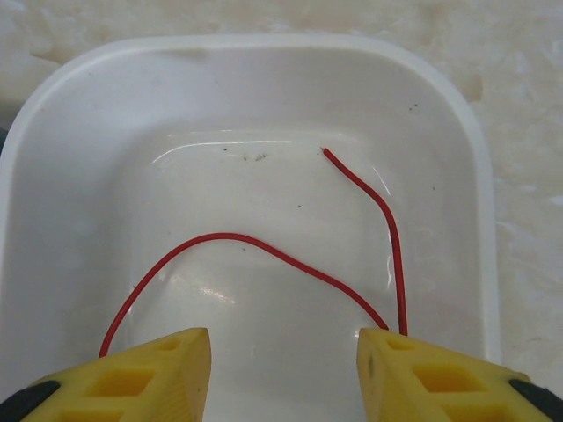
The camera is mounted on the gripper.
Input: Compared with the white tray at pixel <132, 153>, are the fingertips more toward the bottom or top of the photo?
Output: bottom
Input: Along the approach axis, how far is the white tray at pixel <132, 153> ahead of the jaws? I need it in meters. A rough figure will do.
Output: 0.09 m
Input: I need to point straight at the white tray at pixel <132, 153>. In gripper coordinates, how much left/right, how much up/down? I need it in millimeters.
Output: left by 71 mm; up by 28 mm
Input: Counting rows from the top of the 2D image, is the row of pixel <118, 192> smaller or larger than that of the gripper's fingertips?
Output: smaller
